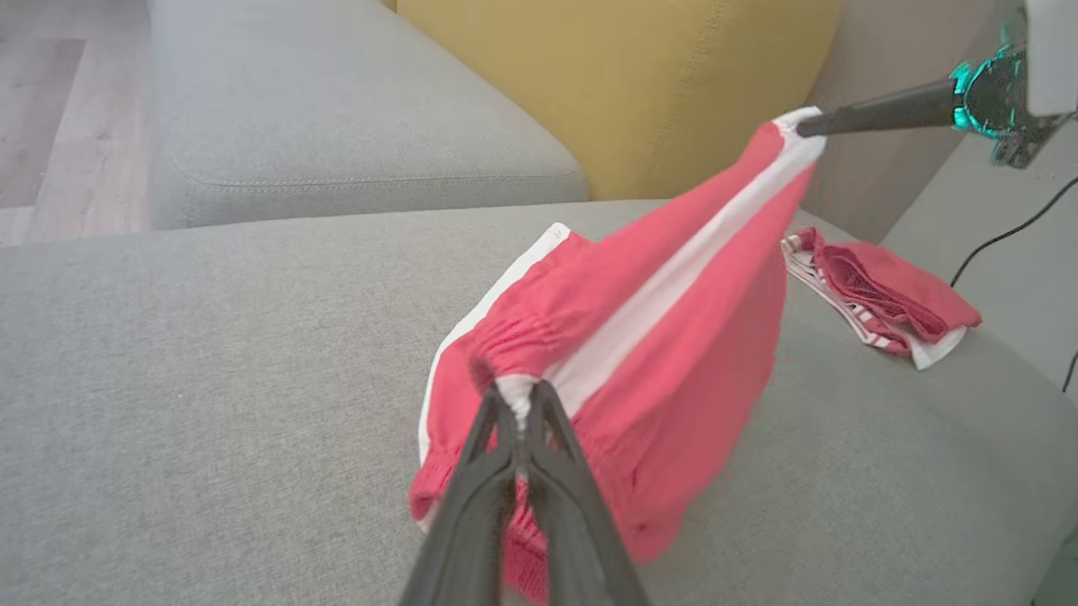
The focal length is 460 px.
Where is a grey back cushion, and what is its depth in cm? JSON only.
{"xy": [344, 122], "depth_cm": 54.8}
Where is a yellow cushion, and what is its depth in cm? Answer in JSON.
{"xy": [630, 83], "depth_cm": 63.9}
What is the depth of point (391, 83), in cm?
65.9
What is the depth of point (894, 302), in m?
0.41
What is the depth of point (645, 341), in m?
0.13
